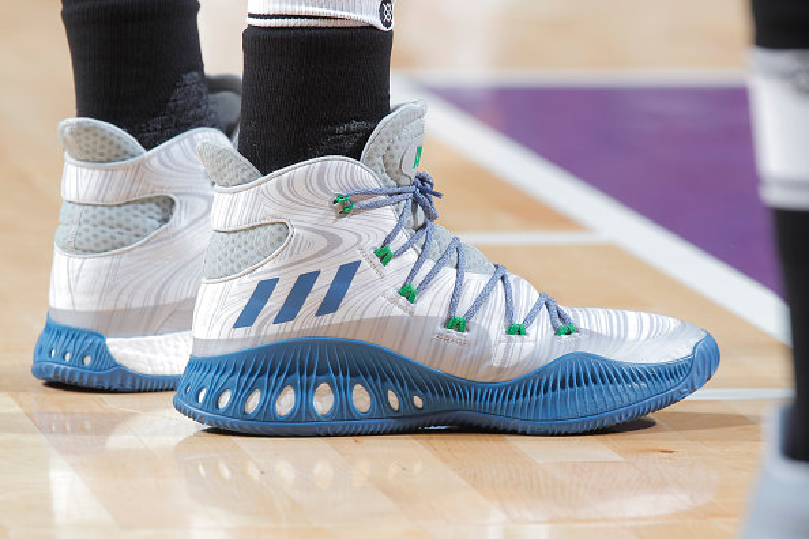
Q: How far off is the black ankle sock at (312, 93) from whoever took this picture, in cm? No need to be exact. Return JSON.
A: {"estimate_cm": 123}
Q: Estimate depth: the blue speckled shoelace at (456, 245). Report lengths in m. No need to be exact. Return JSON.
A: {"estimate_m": 1.27}
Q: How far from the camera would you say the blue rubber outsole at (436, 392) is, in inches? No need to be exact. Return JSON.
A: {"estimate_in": 49}
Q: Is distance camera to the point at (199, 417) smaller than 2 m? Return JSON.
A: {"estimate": true}
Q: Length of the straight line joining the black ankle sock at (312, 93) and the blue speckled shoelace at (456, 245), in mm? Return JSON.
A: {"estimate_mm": 132}
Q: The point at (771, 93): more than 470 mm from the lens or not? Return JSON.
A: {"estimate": true}
